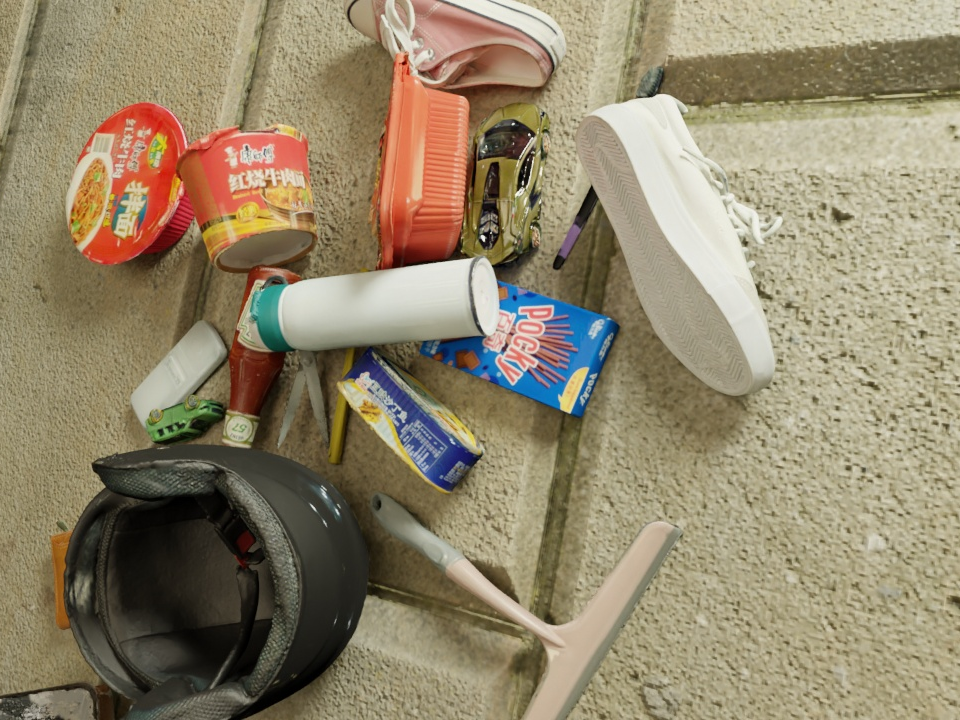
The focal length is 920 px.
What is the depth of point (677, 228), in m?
0.65
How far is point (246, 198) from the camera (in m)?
0.87
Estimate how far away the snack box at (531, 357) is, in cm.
78.6
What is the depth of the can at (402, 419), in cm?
80.2
